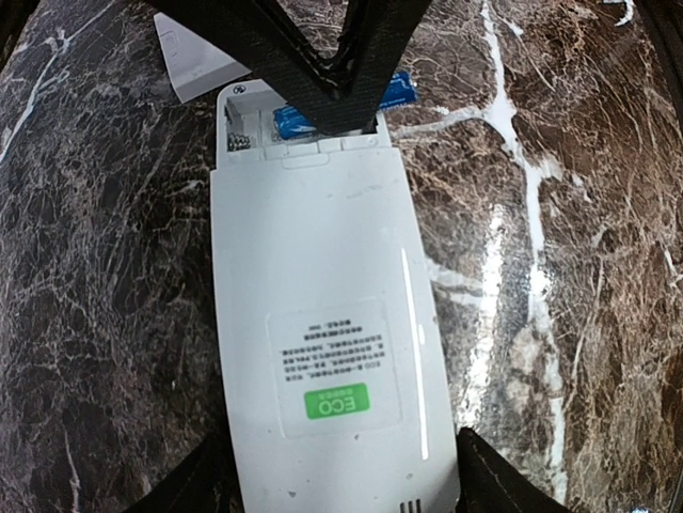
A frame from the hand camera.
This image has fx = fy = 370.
What depth would a depth sensor at the camera report for the blue battery, in m? -> 0.101 m.
How much higher or lower than the tool line is the blue battery, as seen by the wrist camera, in m? -> 0.081 m up.
For the next grasp on the blue battery, shift left or shift right? -> Left.
